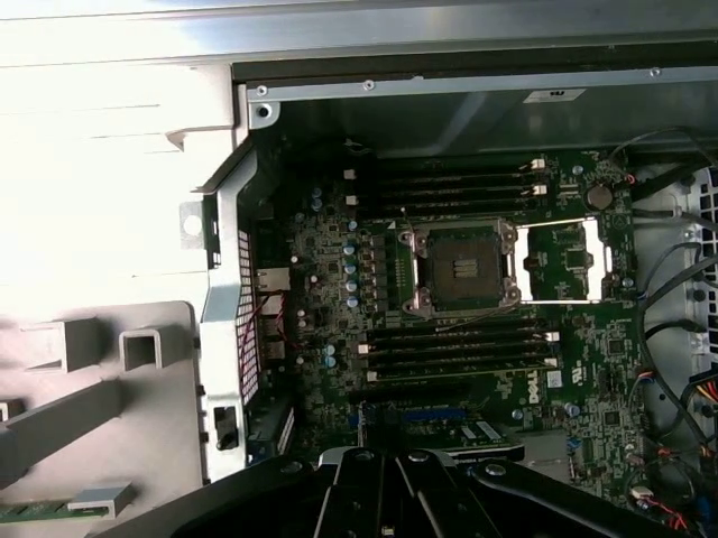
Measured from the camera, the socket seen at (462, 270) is 36 centimeters away.
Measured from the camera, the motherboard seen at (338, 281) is 36 centimeters away.
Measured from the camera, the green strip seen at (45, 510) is 35 centimeters away.
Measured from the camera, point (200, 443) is 37 centimeters away.
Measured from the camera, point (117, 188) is 37 centimeters away.
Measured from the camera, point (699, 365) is 38 centimeters away.
